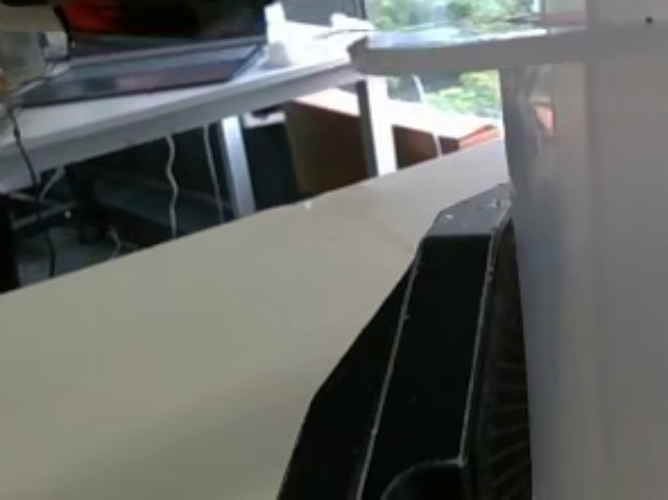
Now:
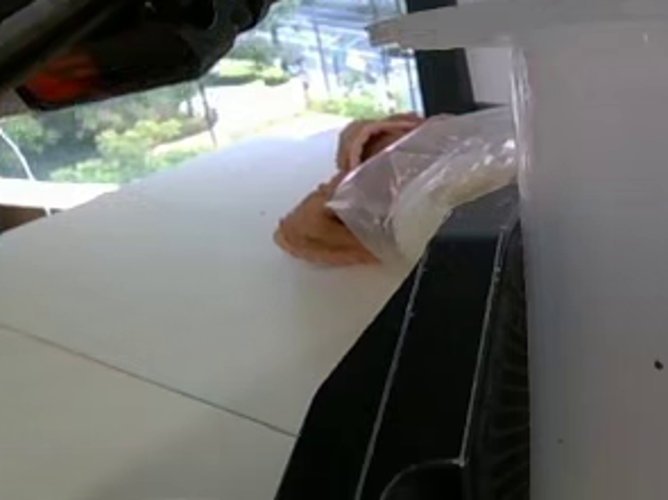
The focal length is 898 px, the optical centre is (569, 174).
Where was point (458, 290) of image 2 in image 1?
on the gripper
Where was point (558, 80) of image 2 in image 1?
moved
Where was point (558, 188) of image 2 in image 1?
moved
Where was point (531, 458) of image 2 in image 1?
on the gripper
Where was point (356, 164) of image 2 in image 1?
out of view
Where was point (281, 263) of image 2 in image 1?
out of view
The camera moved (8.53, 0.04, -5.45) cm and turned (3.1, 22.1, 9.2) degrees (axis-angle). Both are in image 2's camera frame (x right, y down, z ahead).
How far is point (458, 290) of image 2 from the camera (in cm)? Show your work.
Match in image 1: it moves with the camera, so can't triangulate
Depth by eye ≈ 7.7 cm
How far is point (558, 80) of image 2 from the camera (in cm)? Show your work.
Match in image 1: it moved, so can't triangulate
Depth by eye ≈ 7.9 cm
